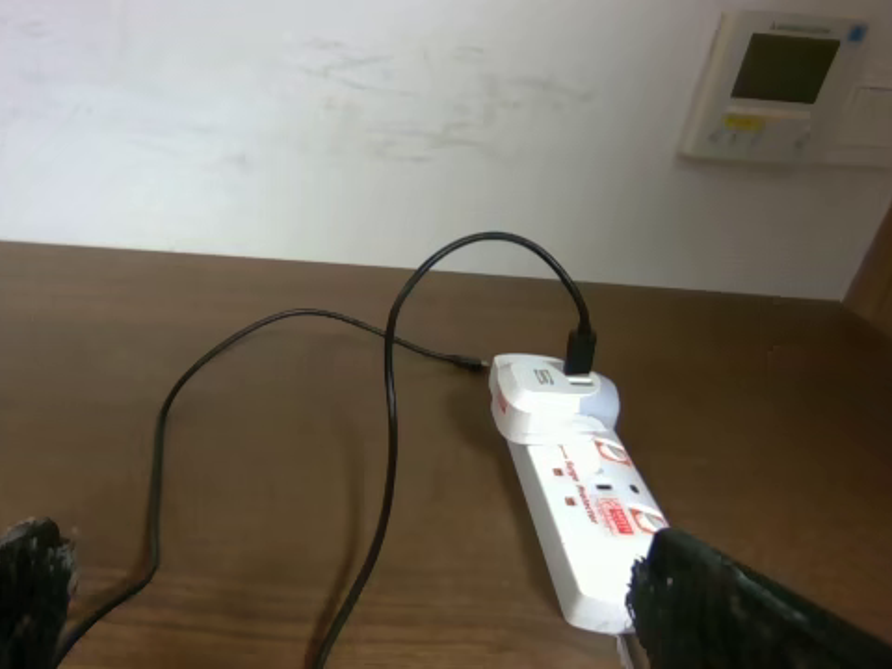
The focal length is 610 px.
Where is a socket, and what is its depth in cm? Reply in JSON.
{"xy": [588, 491], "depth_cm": 32.3}
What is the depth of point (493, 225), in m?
0.61
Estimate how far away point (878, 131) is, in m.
0.57
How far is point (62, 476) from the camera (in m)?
0.34
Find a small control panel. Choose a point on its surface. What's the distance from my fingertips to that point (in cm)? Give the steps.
Where the fingertips would meet: pixel (357, 554), depth ≈ 9.5 cm
Small control panel: pixel (783, 84), depth ≈ 54.1 cm
Forward = object depth - fingertip depth = 54.1 - 9.5 = 44.6 cm
Right of the fingertips ≈ 38.4 cm
Down from the fingertips ≈ -26.0 cm
Distance = sqrt(forward^2 + right^2 + down^2) = sqrt(44.6^2 + 38.4^2 + (-26.0)^2) = 64.3 cm
